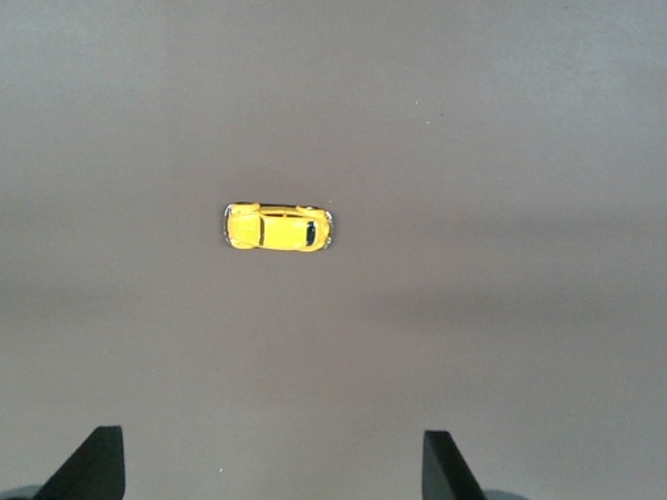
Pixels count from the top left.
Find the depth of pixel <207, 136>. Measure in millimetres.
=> 509 millimetres
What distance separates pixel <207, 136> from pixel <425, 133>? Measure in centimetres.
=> 22.0 centimetres
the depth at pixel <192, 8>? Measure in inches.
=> 18.7 inches
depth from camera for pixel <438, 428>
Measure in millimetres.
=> 620 millimetres
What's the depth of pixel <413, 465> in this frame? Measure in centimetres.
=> 63.4 centimetres
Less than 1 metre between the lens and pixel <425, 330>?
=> yes
